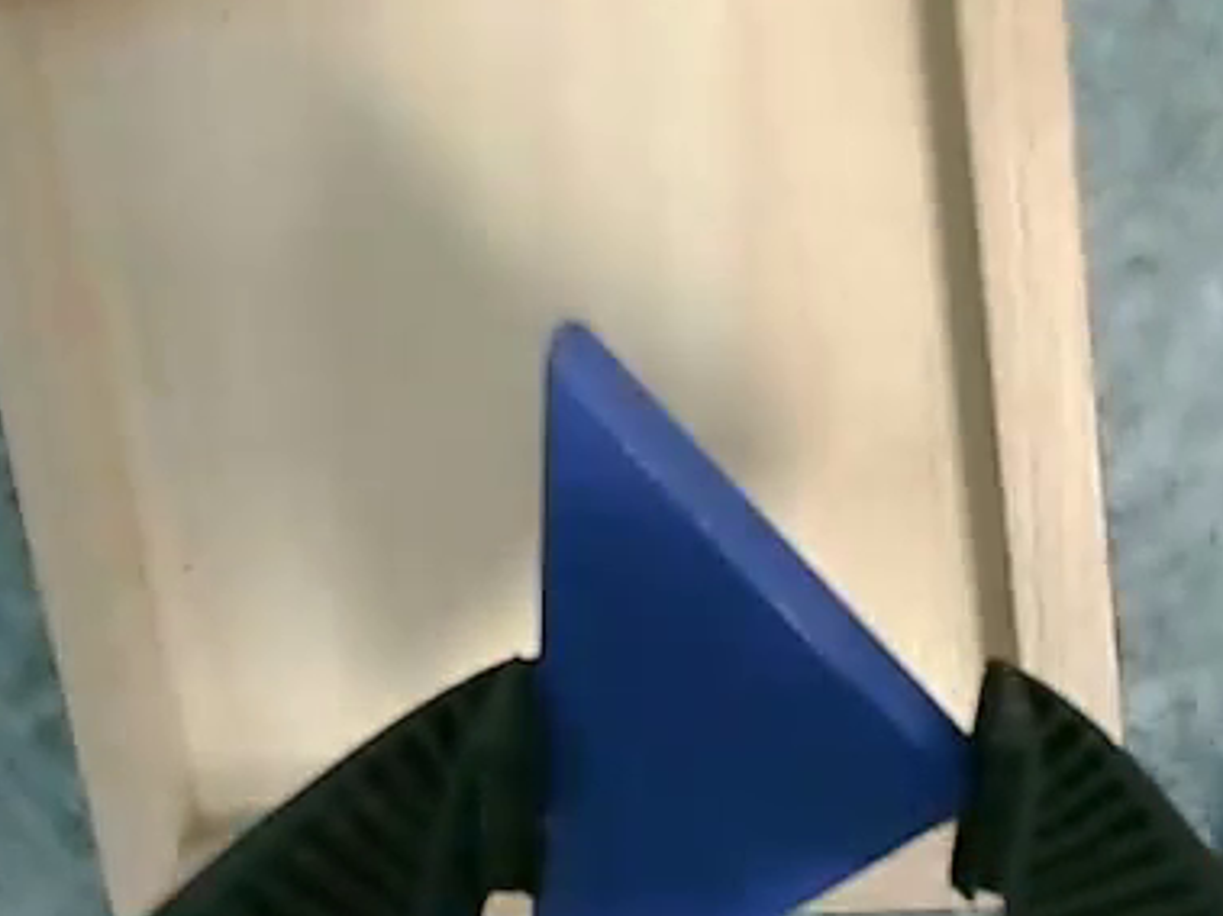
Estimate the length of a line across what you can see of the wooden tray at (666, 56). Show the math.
True size ~ 12.2 cm
Opposite edges: (4, 414), (1075, 212)
Size in pixels = sqrt((1075 - 4)**2 + (414 - 212)**2) = 1090 px
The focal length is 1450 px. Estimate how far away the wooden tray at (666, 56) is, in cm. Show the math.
Distance = focal length * true size / size in pixels = 1450 * 12.2 / 1090 = 16.2 cm
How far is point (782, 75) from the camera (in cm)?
15.2
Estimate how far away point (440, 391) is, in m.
0.17
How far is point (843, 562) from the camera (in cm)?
16.2
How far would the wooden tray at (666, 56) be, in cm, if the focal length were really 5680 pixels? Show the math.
Distance = focal length * true size / size in pixels = 5680 * 12.2 / 1090 = 63.6 cm
